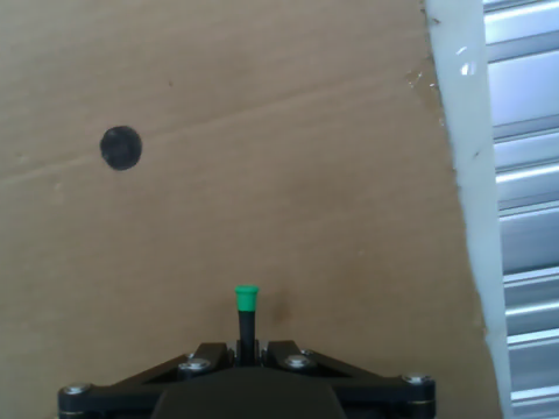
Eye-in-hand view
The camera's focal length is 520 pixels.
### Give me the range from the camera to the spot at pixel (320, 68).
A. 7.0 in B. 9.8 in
B. 9.8 in

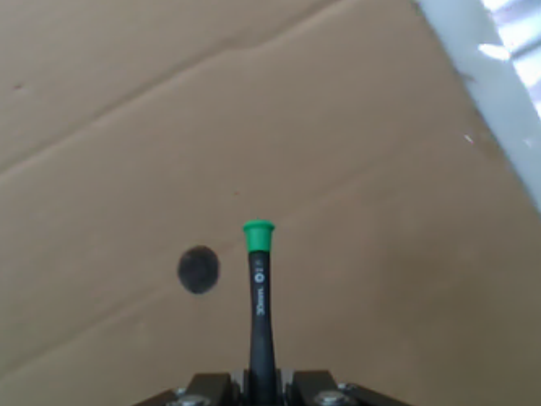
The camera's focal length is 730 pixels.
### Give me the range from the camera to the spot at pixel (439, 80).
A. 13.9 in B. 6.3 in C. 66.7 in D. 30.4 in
A. 13.9 in

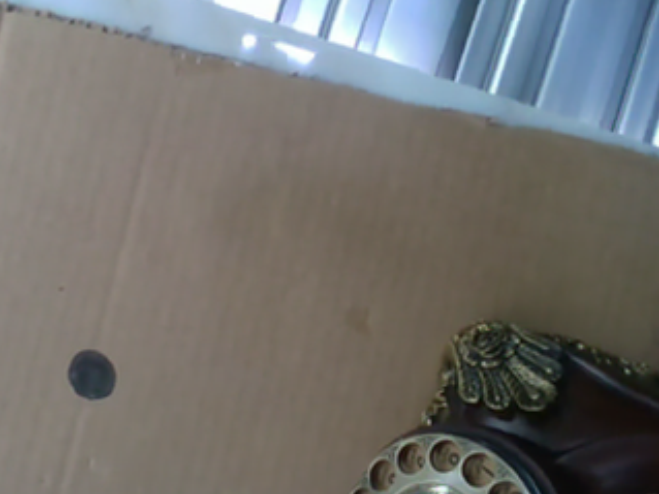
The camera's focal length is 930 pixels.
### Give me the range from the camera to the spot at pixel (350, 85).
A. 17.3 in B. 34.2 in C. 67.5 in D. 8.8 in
A. 17.3 in

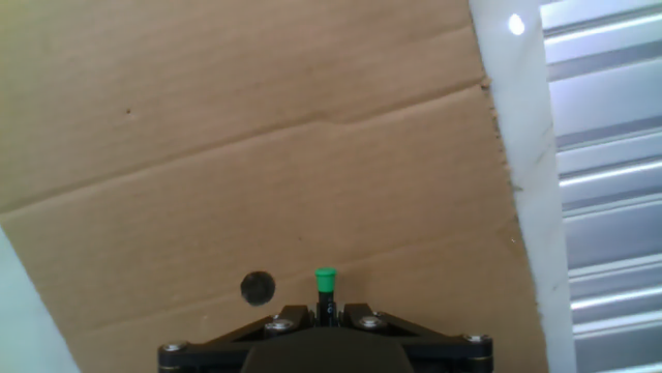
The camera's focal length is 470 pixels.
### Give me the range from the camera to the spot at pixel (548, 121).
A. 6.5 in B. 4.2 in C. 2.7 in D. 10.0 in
D. 10.0 in

